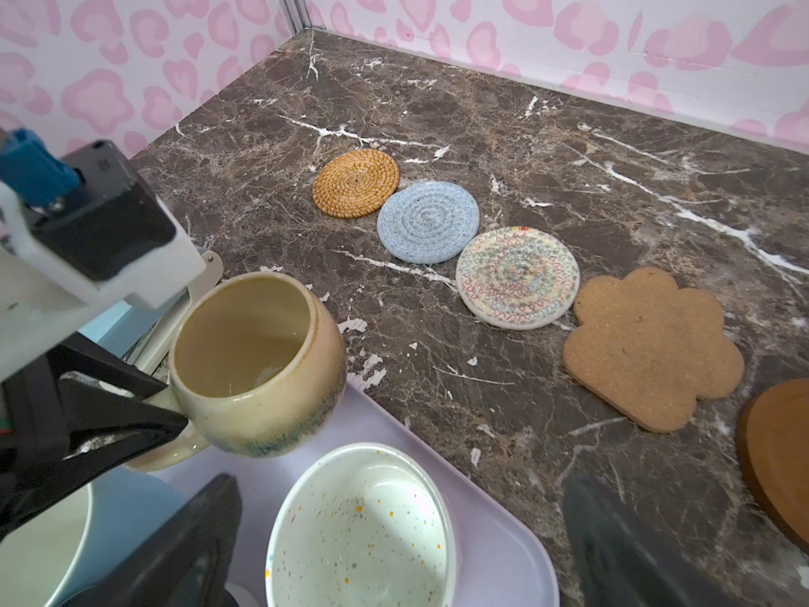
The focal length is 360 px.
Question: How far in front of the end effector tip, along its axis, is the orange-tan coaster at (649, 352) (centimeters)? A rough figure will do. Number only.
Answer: 16

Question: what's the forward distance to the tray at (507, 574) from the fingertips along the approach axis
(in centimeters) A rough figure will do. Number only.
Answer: 6

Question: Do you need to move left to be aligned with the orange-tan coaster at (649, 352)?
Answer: No

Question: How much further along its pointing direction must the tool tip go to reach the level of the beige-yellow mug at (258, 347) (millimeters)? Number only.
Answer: 153

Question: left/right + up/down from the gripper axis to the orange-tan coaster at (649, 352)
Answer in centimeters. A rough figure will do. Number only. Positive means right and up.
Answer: (19, -8)

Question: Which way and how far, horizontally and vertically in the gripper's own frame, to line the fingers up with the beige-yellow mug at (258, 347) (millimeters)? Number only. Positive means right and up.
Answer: (-99, -67)

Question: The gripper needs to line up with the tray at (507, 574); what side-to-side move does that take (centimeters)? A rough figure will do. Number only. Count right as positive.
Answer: 7

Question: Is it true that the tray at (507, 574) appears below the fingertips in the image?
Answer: Yes

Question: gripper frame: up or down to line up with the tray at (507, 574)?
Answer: down

